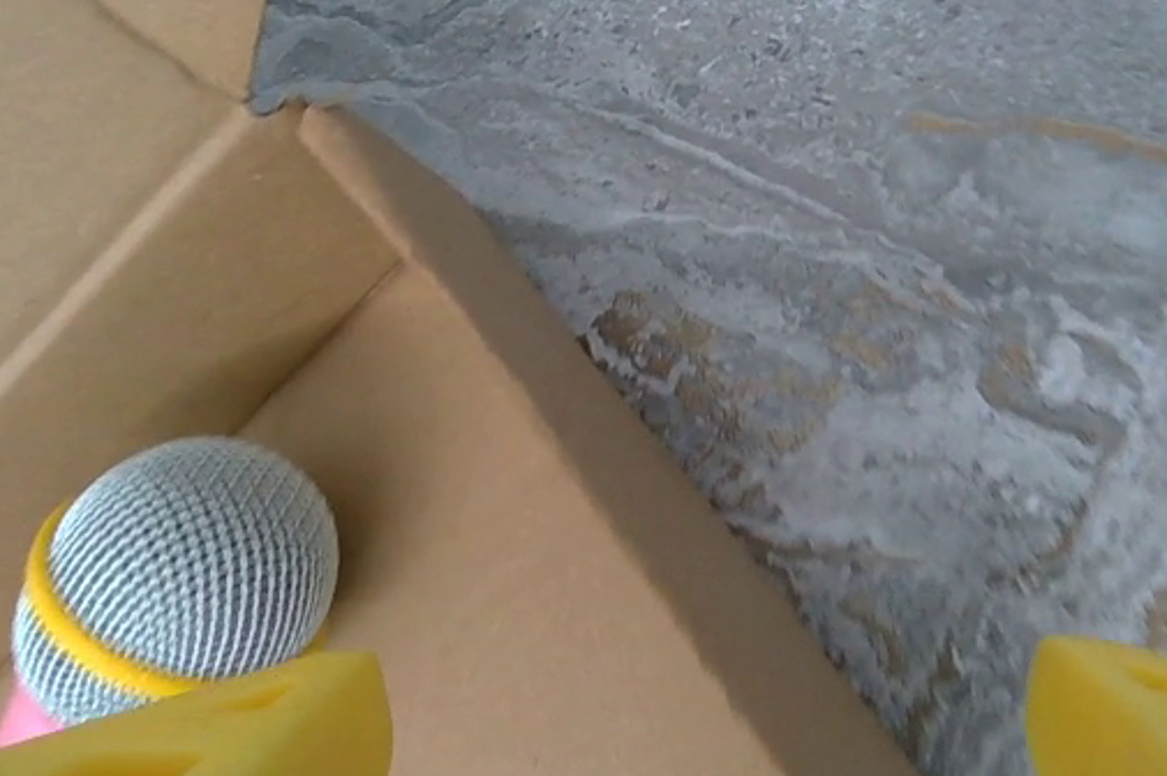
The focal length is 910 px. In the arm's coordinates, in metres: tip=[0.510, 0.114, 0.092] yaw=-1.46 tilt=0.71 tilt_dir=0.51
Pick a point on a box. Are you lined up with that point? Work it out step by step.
Box: pixel (625, 724)
Spot straight below the gripper: (832, 618)
Offset right in the picture ≈ -0.039 m
Offset up in the picture ≈ -0.020 m
Picture right, in the arm's axes = (cos(yaw), sin(yaw)) = (cos(-1.46), sin(-1.46)) = (0.111, -0.994)
Picture up, in the arm's axes = (-sin(yaw), cos(yaw)) = (0.994, 0.111)
Move = offset right × picture right + offset up × picture up = -0.039 × (0.111, -0.994) + (-0.020) × (0.994, 0.111) = (-0.024, 0.037) m
New position = tip + move = (0.510, 0.114) + (-0.024, 0.037) = (0.486, 0.151) m
Distance to move = √((-0.024)² + 0.037²) = 0.044 m
Lined up (within 0.02 m)? 0.044 ≥ 0.02, so no
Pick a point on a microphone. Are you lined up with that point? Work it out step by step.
Microphone: pixel (188, 573)
Spot straight below the gripper: (832, 618)
Offset right in the picture ≈ -0.099 m
Offset up in the picture ≈ 0.010 m
Picture right, in the arm's axes = (cos(yaw), sin(yaw)) = (cos(-1.46), sin(-1.46)) = (0.111, -0.994)
Picture up, in the arm's axes = (-sin(yaw), cos(yaw)) = (0.994, 0.111)
Move = offset right × picture right + offset up × picture up = -0.099 × (0.111, -0.994) + 0.010 × (0.994, 0.111) = (-0.001, 0.100) m
New position = tip + move = (0.510, 0.114) + (-0.001, 0.100) = (0.509, 0.214) m
Distance to move = √((-0.001)² + 0.100²) = 0.100 m
Lined up (within 0.02 m)? 0.100 ≥ 0.02, so no
